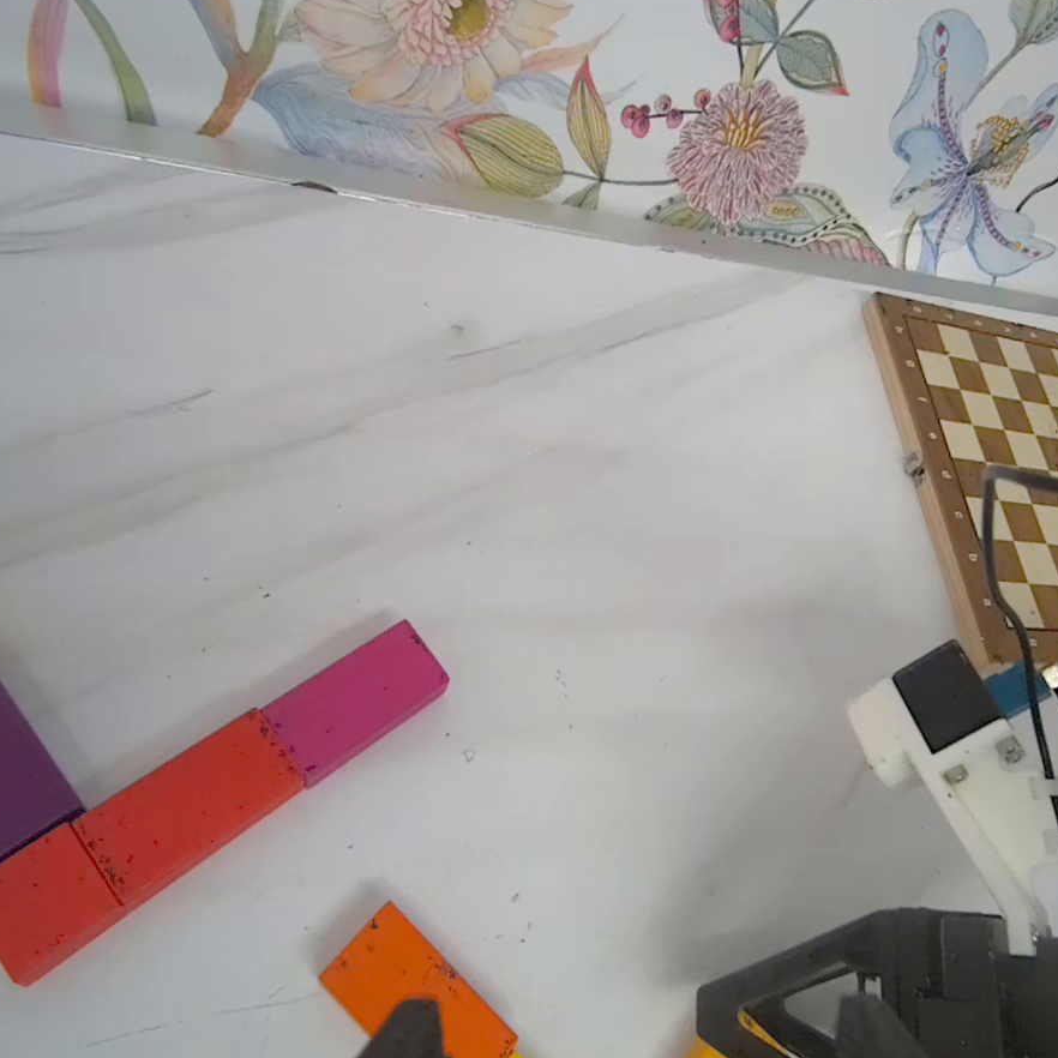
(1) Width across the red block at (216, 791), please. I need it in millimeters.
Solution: 30
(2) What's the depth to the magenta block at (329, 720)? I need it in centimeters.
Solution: 28.2
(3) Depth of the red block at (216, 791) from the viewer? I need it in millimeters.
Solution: 260
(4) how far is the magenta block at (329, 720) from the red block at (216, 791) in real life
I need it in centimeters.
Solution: 4.0
